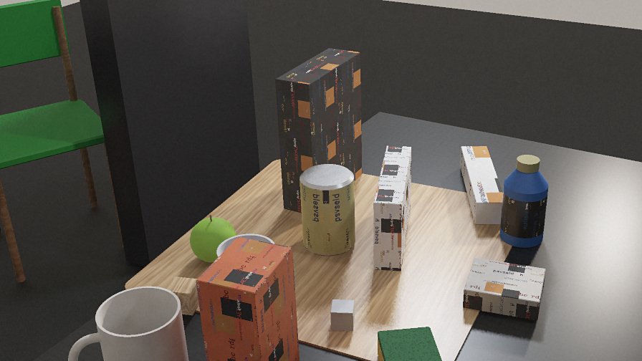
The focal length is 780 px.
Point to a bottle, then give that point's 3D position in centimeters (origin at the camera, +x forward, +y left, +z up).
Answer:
(524, 204), at (105.1, -27.4, -3.2)

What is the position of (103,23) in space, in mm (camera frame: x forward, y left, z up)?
(2352, 656, 472)

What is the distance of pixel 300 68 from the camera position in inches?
45.09

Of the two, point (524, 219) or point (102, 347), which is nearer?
point (102, 347)

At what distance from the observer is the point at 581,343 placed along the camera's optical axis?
0.901 m

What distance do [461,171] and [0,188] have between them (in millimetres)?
1785

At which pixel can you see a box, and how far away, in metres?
(481, 185), 1.172 metres

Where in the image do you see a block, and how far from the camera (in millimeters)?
(185, 294), 956 millimeters

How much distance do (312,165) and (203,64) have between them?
169.5 cm

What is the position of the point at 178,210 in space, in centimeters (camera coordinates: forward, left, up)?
(279.3, 51.2, -10.6)

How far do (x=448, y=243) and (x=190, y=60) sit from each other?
1.773 metres

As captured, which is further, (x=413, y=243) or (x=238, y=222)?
(x=238, y=222)

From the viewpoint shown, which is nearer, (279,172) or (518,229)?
(518,229)

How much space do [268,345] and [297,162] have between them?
40.5 centimetres

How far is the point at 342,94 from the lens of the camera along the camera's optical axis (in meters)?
1.180

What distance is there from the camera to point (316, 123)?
1.125m

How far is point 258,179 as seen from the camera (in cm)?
129.8

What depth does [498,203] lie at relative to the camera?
112.3 centimetres

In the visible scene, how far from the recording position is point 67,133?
2679mm

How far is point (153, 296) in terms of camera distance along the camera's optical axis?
0.882 meters
